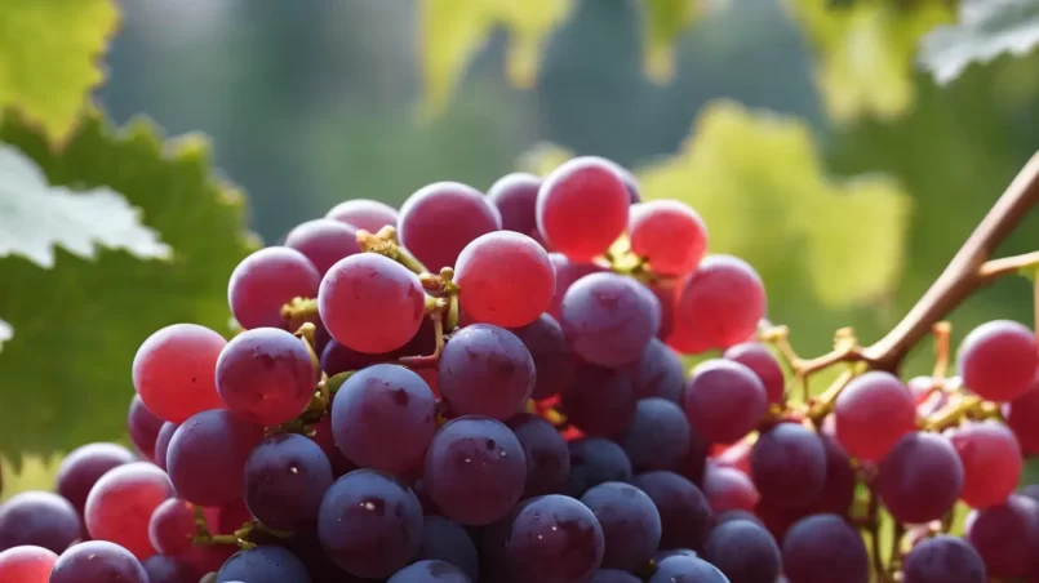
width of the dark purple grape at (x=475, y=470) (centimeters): 2
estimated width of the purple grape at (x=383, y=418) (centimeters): 2
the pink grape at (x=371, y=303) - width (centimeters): 2
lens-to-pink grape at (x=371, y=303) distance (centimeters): 27
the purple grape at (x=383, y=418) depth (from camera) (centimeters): 26
